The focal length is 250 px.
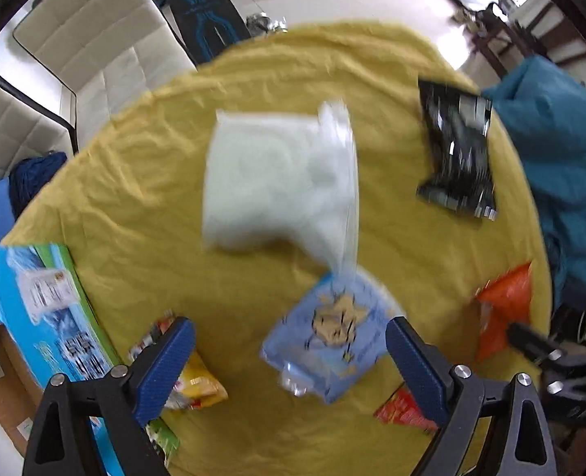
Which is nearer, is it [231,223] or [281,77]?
[231,223]

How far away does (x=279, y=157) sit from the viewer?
0.490 feet

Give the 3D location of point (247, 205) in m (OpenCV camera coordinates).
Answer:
(-0.027, -0.020, 0.149)

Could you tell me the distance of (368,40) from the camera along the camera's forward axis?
20.1cm

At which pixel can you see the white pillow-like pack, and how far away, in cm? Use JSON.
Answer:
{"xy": [275, 178], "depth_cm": 14.7}

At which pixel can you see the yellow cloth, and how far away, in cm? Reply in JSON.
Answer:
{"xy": [133, 199], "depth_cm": 17.8}

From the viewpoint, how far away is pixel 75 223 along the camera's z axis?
0.17 metres

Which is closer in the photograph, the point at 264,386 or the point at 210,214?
the point at 210,214

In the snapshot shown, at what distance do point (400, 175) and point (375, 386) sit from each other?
0.18 metres

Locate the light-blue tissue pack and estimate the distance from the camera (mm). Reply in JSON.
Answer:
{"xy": [332, 333], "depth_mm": 162}

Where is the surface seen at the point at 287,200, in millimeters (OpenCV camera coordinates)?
(-3, -22, 144)

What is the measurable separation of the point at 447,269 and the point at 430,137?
11.7cm

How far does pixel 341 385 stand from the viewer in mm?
157

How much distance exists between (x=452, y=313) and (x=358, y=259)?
0.11 meters

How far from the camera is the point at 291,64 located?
192 millimetres

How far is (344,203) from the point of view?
14.7 cm

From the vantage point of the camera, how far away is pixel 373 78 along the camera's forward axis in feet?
0.63

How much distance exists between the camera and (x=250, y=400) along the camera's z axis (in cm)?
18.2

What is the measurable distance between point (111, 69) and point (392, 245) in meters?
0.90

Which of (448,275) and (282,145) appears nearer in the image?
(282,145)
